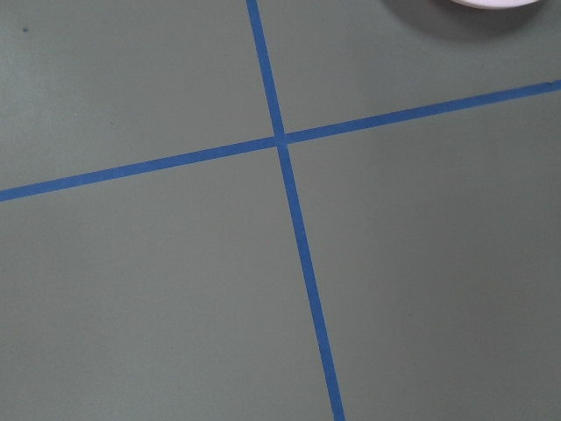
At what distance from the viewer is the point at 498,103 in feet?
1.287

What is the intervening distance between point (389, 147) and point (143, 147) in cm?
23.1

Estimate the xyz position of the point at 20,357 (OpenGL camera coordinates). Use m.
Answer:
(-0.232, -0.129, -0.361)

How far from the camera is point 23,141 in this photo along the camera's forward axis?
0.375m

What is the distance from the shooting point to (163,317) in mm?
368

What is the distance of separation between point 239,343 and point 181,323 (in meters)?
0.055

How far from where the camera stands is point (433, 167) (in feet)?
1.265

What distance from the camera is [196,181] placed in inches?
14.86

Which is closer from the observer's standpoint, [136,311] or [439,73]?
[136,311]

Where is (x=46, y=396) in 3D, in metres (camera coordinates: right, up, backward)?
(-0.207, -0.163, -0.359)

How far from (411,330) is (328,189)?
0.495ft

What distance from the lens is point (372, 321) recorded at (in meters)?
0.374

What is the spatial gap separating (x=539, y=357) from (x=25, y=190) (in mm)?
498

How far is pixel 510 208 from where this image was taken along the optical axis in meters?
0.385

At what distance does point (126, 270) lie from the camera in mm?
369

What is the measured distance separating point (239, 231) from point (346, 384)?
6.69 inches

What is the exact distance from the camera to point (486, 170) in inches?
15.24

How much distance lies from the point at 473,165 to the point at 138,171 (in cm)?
31.6

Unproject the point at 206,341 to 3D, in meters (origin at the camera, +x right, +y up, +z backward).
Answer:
(-0.067, -0.117, -0.368)
